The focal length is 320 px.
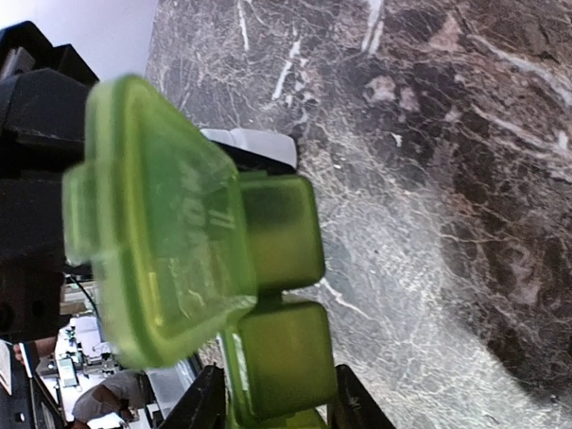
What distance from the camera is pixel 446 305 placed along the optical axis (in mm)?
106

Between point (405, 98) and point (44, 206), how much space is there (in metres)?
0.122

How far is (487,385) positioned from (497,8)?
0.129m

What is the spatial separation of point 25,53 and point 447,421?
207 millimetres

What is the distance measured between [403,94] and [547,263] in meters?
0.080

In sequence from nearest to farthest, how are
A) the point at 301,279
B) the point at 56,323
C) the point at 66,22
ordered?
the point at 301,279 → the point at 56,323 → the point at 66,22

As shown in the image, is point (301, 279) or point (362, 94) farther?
point (362, 94)

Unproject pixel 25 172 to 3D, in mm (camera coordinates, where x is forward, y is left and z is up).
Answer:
(69, 72, 12)

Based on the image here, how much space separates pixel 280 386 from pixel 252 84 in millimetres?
187

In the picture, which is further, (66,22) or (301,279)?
(66,22)

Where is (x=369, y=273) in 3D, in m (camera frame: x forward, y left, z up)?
(0.137, -0.036, -0.026)

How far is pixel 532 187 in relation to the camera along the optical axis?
0.078 metres

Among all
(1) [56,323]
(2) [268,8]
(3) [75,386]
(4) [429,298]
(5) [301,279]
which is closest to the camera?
(5) [301,279]

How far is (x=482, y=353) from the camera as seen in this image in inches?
3.66

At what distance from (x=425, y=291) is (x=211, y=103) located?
22.4 centimetres

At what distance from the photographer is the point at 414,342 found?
0.387 ft

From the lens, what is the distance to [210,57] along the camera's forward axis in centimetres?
25.8

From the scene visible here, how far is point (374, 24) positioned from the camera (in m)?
0.119

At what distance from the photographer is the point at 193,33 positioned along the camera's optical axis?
0.957ft

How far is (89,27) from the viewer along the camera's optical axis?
1.380ft

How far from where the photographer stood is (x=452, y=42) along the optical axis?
93 mm

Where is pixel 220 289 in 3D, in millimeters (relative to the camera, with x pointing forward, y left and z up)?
(59, 12, -14)
